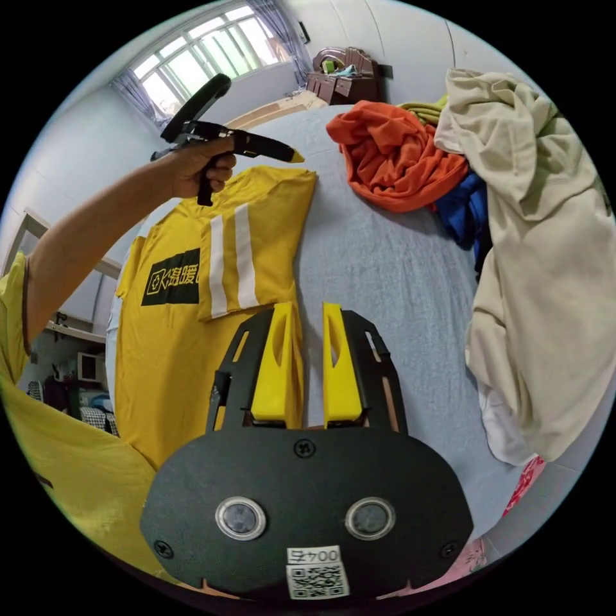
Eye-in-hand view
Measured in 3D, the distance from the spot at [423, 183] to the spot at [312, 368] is 0.305m.
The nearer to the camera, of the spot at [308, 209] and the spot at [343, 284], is the spot at [343, 284].
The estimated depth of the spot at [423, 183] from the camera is 0.184m.
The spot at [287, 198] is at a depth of 0.310m.
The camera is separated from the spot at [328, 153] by 0.339m.
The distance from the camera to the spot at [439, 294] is 0.208m.
